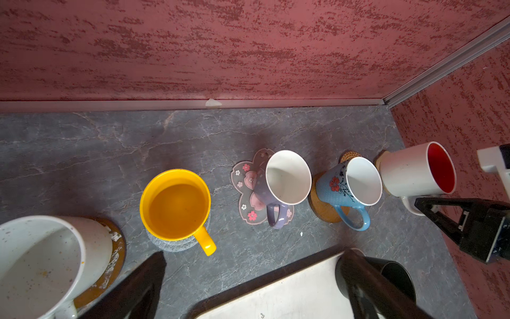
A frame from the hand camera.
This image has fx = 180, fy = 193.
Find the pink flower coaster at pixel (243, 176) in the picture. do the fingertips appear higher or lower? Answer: The fingertips are lower in the picture.
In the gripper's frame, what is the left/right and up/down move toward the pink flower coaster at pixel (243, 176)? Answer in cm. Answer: Go 1.8 cm left and 11.1 cm down.
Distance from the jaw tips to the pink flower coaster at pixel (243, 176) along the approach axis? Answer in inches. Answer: Estimated 9.9 in.
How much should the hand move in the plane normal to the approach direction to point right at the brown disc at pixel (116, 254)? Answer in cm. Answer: The gripper should go 19.8 cm left and 14.6 cm down.
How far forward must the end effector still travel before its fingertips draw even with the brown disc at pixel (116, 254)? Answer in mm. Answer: About 111 mm.
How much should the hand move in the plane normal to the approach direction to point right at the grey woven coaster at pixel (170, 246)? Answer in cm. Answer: Go 13.2 cm left and 16.1 cm down.
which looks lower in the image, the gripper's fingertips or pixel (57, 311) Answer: Pixel (57, 311) is lower in the image.
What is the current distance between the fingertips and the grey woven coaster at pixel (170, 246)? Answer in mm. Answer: 248 mm from the fingertips.
